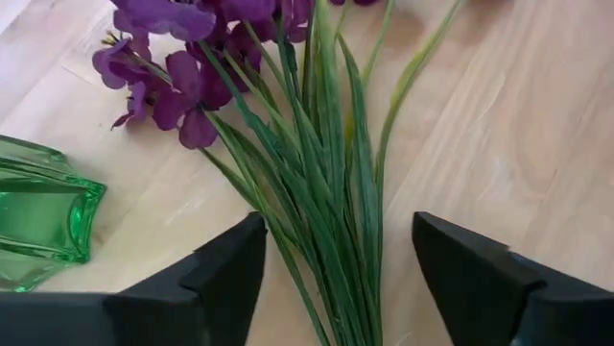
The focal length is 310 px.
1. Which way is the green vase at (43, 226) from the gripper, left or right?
Relative to the end effector, the green vase at (43, 226) falls on the left.
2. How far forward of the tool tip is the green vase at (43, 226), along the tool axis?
Measured along the approach axis, the fingertips are short of the green vase at (43, 226) by 1.2 cm.
